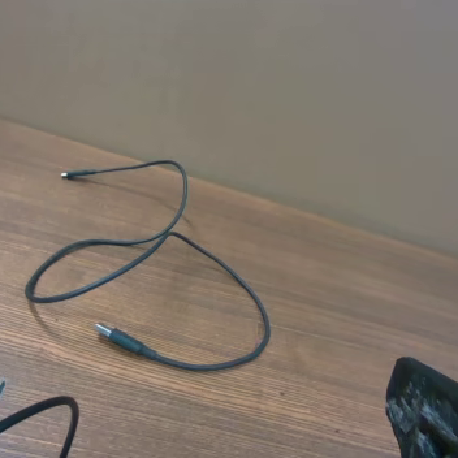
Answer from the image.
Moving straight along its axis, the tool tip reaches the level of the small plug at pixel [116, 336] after 0.18 m.
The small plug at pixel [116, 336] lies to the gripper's left.
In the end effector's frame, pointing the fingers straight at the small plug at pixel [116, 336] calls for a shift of 0.06 m left and 0.14 m down.
